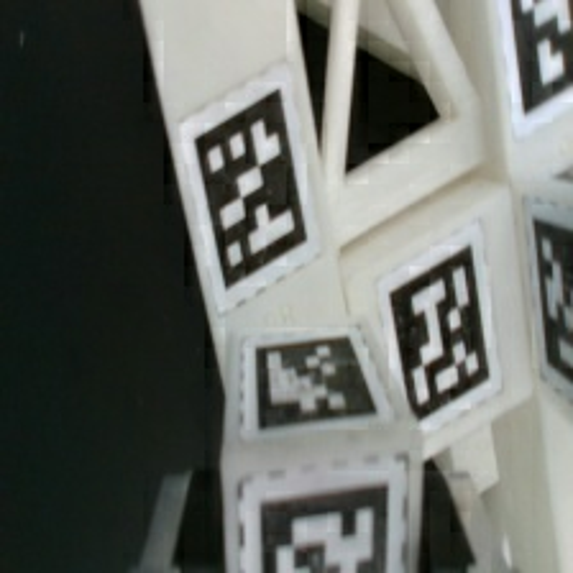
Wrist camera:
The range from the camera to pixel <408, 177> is 0.132 m.
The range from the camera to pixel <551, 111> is 0.126 m.
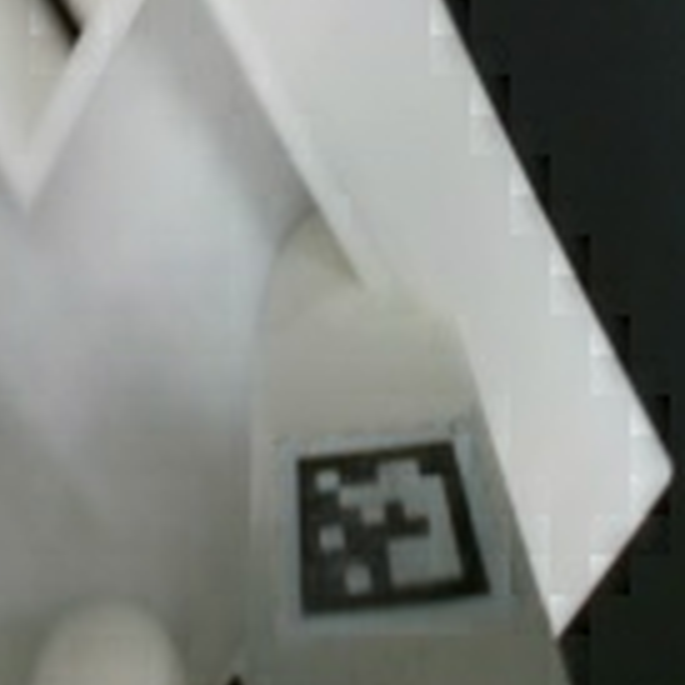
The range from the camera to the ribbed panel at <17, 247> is 0.146 m.
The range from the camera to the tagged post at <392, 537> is 0.079 m.
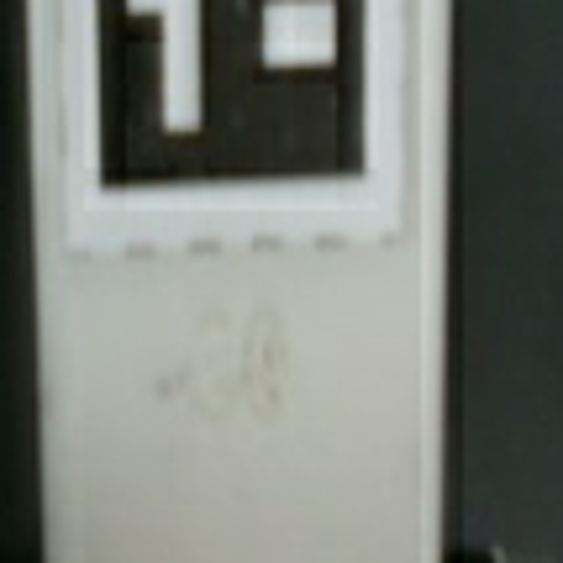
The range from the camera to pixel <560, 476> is 0.167 m.
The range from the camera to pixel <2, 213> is 0.178 m.
